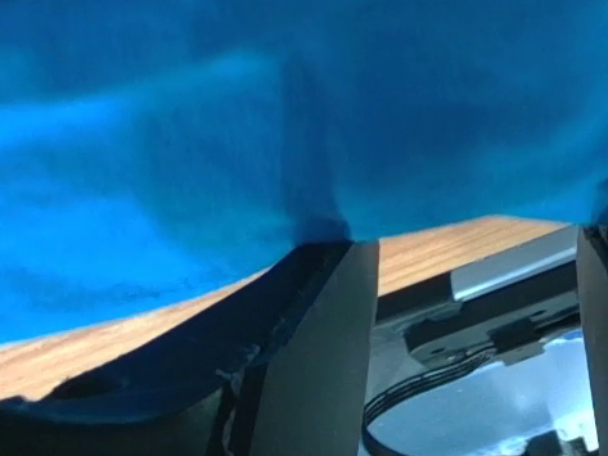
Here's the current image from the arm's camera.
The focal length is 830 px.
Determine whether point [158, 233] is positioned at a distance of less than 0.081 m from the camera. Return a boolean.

false

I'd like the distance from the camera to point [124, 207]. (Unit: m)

0.149 m

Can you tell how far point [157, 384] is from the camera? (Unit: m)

0.081 m

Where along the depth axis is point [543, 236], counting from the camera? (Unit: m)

0.268 m

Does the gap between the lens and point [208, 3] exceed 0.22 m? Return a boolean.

false

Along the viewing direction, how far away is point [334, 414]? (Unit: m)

0.116 m

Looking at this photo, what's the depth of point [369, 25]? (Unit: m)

0.121 m

